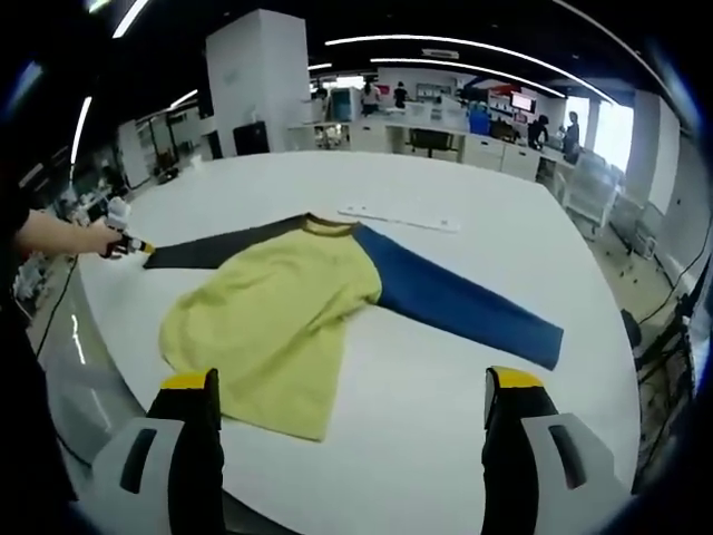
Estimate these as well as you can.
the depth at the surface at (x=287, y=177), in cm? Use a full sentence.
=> From where the picture was taken, the surface at (x=287, y=177) is about 80.1 cm away.
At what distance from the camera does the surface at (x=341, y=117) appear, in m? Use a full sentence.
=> In camera coordinates, the surface at (x=341, y=117) has a depth of 2.125 m.
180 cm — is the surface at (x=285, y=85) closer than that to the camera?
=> No
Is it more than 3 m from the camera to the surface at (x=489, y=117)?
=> No
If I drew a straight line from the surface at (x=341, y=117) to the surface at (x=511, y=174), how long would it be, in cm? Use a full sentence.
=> The vector from the surface at (x=341, y=117) to the surface at (x=511, y=174) has a length of 182.7 cm.
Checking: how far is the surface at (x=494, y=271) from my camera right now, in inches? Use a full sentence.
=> The z-distance from the camera to the surface at (x=494, y=271) is 15.1 in.
